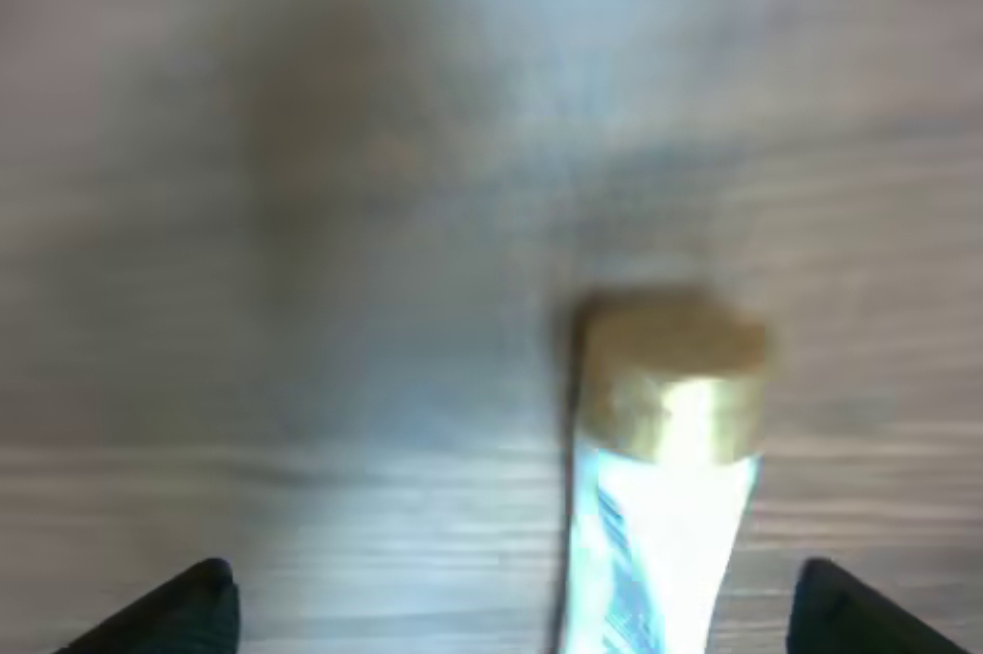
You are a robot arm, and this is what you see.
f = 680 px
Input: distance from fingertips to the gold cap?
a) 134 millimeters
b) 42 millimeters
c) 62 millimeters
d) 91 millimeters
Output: d)
